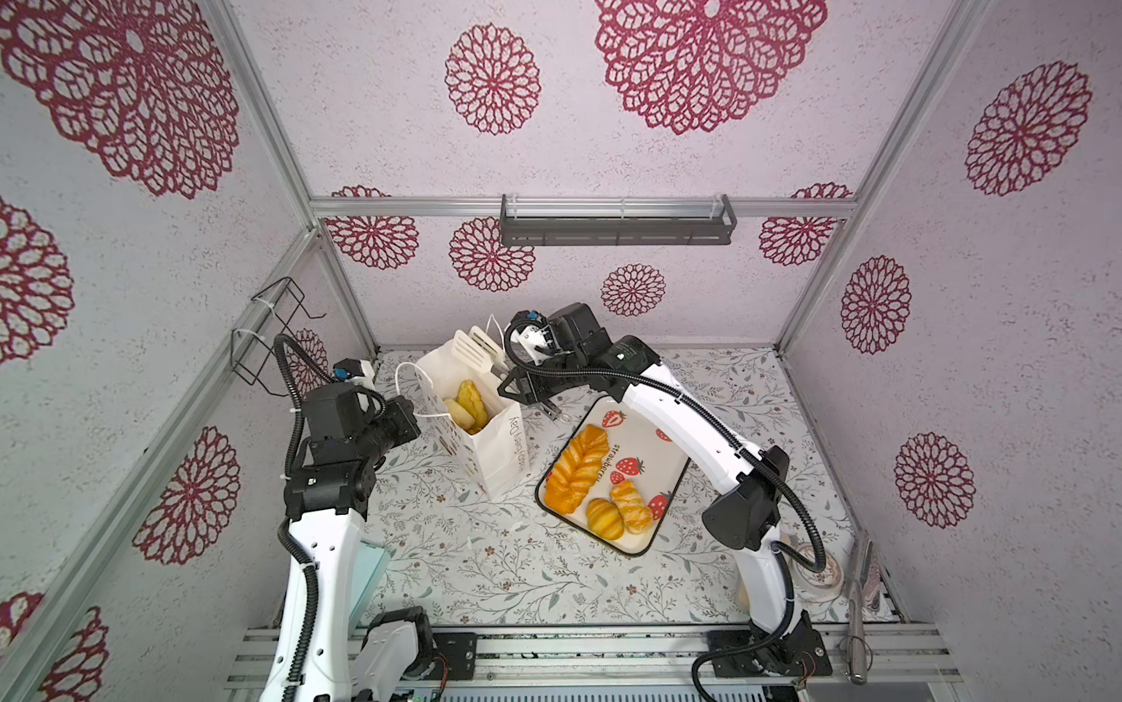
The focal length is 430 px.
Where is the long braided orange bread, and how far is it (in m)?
(573, 475), 0.955 m
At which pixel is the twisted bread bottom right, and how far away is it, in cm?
(637, 516), 88.1 cm
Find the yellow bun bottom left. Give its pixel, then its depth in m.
(605, 519), 0.874 m
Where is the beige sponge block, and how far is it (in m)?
(744, 604), 0.781 m
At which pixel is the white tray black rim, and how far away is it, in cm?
(606, 475), 98.8 cm
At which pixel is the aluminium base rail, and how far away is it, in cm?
(508, 656), 76.7 cm
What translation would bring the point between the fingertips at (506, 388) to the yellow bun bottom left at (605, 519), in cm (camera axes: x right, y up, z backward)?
18.7, -26.3, -9.7
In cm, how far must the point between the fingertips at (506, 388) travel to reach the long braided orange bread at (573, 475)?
29.1
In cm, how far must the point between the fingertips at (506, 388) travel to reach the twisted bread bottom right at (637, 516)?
37.7
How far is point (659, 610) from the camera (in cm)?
81.0
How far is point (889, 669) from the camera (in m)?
0.749
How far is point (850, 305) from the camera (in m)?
1.019
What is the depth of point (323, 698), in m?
0.377
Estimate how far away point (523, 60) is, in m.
0.758
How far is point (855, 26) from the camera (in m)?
0.724
